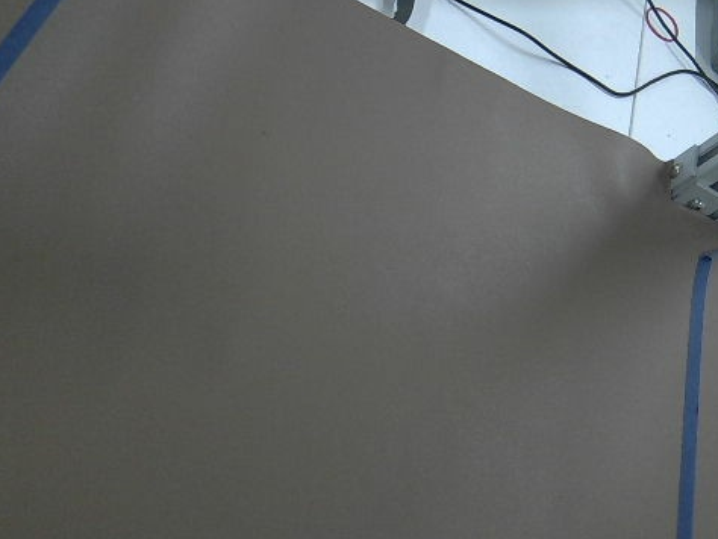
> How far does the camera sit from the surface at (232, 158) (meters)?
0.35 m.
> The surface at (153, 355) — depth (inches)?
12 in.
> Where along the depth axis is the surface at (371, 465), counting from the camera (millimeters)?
318 mm.
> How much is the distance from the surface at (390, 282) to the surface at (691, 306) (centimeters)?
20 cm.
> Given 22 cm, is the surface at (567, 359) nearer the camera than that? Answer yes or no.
No.
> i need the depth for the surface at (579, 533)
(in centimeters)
34 cm.
